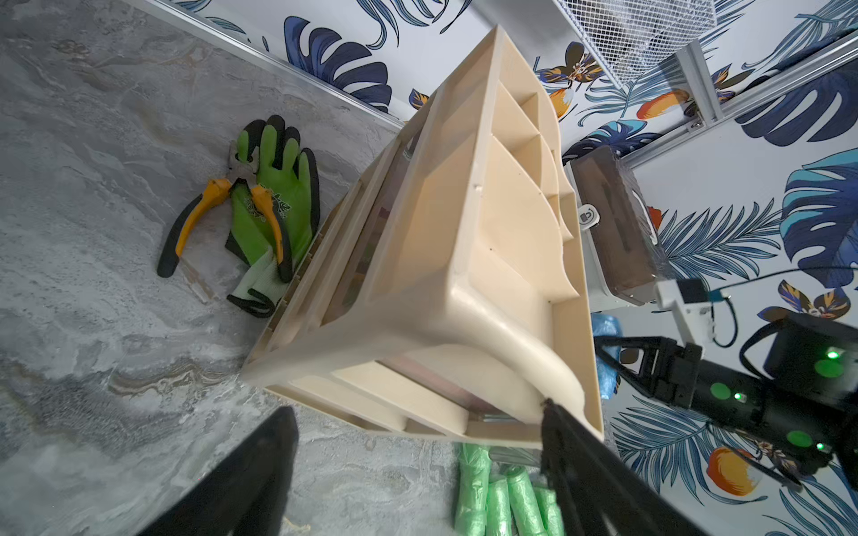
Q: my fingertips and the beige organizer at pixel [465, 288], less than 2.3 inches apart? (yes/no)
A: Yes.
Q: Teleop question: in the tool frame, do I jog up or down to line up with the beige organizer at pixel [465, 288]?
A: Up.
